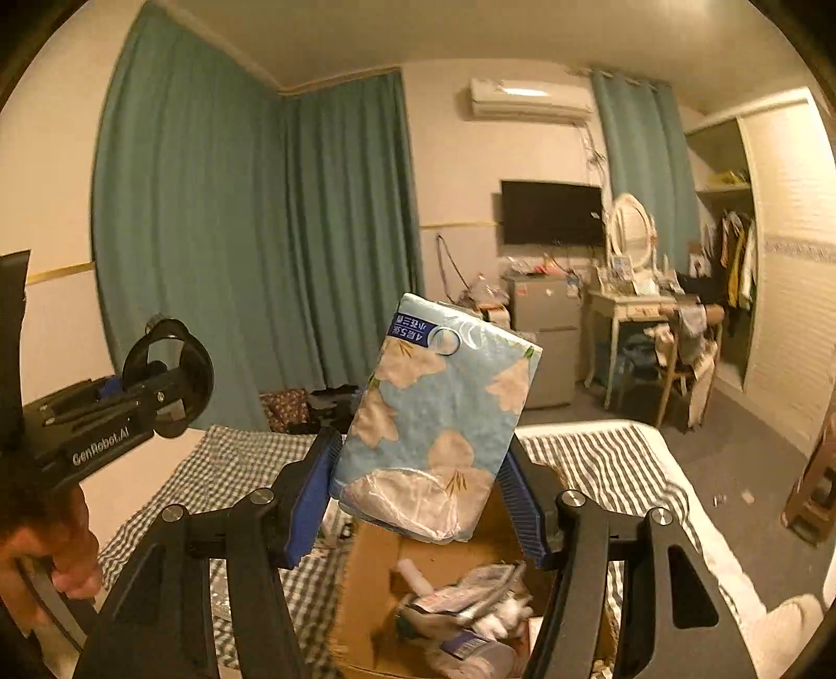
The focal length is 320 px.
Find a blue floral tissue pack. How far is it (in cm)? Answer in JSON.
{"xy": [439, 418], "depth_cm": 9.5}
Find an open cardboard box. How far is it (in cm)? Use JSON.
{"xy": [376, 585], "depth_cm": 29.6}
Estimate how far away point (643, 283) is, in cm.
160.9
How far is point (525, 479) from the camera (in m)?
0.08
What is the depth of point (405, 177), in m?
1.89
